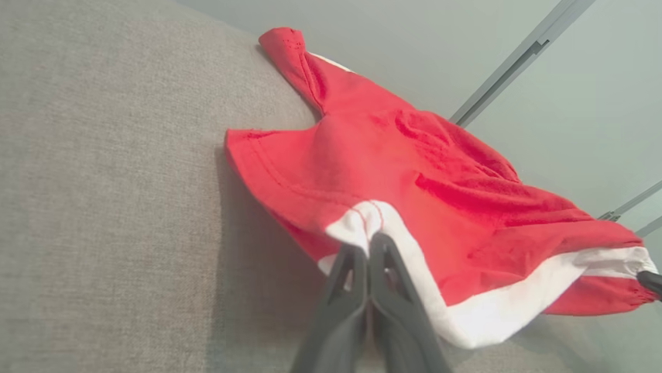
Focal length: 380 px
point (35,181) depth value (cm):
16.2
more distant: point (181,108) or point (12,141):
point (181,108)
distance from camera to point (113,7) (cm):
27.1
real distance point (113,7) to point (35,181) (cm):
16.4
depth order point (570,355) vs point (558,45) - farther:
point (558,45)
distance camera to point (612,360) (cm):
34.5
